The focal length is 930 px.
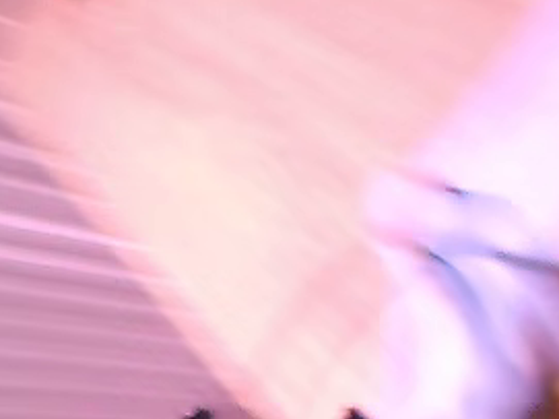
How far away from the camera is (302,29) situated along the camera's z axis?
0.516 m

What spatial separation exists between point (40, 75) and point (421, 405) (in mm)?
519

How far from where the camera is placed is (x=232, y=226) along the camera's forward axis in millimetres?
529

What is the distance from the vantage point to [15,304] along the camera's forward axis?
1.037 m

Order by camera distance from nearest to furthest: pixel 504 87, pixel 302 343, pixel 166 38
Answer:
pixel 504 87
pixel 302 343
pixel 166 38

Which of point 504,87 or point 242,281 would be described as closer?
point 504,87

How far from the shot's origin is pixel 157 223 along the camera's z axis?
59.1 cm

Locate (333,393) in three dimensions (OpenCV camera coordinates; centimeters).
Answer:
(2.5, 8.7, 43.8)

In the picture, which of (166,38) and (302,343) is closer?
(302,343)

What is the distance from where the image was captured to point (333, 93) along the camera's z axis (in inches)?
19.07

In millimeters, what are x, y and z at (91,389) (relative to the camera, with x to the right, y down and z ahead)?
(-233, 223, 1147)

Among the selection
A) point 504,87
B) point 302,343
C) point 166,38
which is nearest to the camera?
point 504,87

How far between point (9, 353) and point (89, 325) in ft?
0.317

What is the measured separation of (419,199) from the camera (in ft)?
1.379

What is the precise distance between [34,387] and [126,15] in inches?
22.92

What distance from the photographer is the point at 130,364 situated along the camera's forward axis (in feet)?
3.779

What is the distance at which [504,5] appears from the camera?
40.8 cm

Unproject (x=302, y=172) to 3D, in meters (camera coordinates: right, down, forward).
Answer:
(0.012, -0.019, 0.491)

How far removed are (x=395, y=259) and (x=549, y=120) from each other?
95 millimetres

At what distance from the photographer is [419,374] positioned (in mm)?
384

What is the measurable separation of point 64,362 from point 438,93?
0.789 meters

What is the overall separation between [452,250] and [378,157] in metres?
0.077

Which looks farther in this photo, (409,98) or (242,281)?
(242,281)
